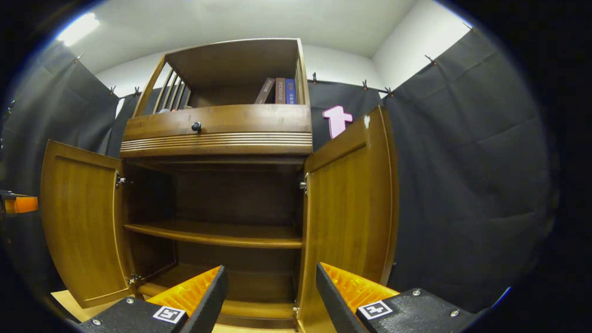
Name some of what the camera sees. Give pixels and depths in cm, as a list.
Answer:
- brown wooden double-door shoe cabinet [221,198]: 81.7 cm

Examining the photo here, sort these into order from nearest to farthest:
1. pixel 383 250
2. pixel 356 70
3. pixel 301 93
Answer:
pixel 383 250, pixel 301 93, pixel 356 70

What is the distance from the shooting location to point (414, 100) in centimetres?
106.3

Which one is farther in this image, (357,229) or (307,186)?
(307,186)

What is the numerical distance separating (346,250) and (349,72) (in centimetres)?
283.7

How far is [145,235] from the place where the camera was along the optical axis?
0.51m

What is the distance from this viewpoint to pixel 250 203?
83.5cm

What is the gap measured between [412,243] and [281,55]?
1369 millimetres

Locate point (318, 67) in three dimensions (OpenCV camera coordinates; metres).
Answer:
(0.365, -1.590, 2.303)

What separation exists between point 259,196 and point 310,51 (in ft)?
8.96

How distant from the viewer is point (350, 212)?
247 millimetres

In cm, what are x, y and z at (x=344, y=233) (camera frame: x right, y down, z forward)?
(7.6, 11.2, 25.7)

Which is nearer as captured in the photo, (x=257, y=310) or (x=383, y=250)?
(x=383, y=250)

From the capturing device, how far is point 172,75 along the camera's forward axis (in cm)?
72.6

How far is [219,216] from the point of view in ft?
2.61

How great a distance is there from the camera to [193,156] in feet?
1.44

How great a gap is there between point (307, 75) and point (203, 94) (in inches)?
35.29

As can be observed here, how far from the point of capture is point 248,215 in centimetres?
82.0
